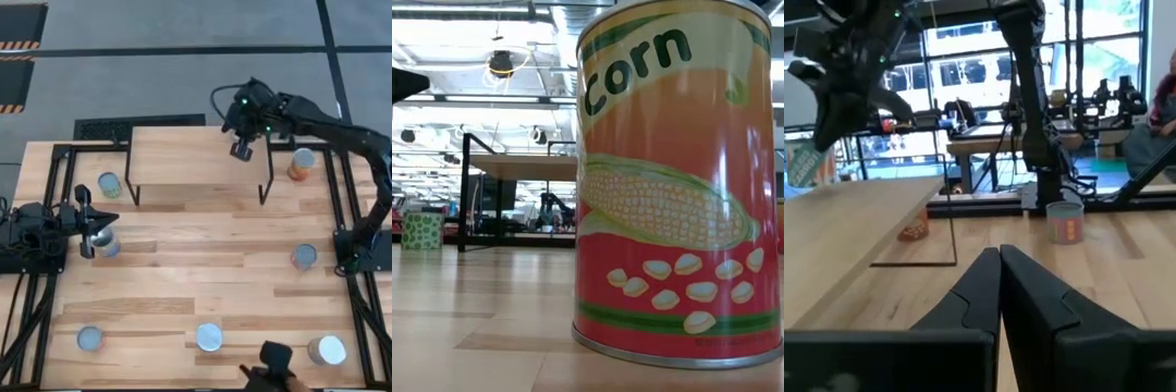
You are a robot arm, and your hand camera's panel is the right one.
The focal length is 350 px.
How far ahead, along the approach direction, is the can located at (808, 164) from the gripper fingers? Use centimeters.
34.0 cm.

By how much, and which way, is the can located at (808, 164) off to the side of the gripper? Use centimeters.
Left 21.1 cm.

